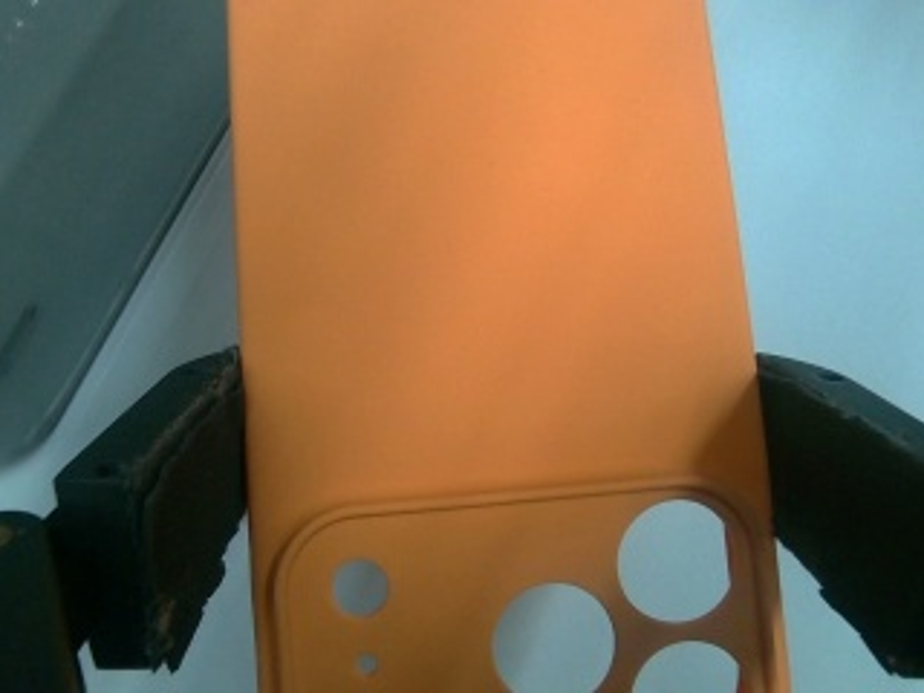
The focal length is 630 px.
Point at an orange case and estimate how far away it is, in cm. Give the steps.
Position in the image: (498, 324)
Opposite edges: (246, 358), (748, 334)
Apparent size = sqrt((748 - 246)^2 + (358 - 334)^2) = 503 px
Real size: about 6.9 cm
Depth = focal length * real size / apparent size = 630 * 6.9 / 503 = 8.6 cm
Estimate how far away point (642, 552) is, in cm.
15.0
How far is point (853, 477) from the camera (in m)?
0.071
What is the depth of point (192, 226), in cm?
15.6
